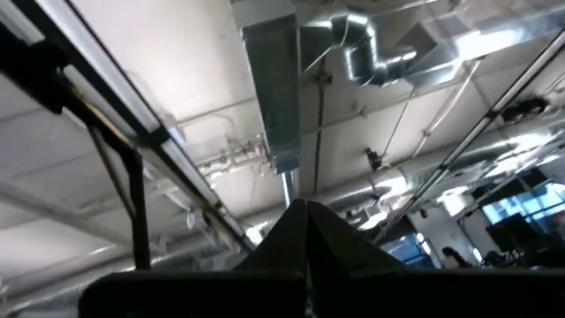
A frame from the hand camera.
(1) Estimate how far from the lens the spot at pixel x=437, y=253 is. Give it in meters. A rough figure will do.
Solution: Somewhere near 3.8 meters.
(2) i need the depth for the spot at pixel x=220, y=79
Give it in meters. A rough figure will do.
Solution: Looks like 1.1 meters.
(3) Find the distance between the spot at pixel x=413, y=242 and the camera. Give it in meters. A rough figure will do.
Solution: That's 3.9 meters.
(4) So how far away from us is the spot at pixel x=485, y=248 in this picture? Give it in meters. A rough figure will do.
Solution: It's about 3.8 meters away.
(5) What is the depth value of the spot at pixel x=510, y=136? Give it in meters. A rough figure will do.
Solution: That's 2.3 meters.
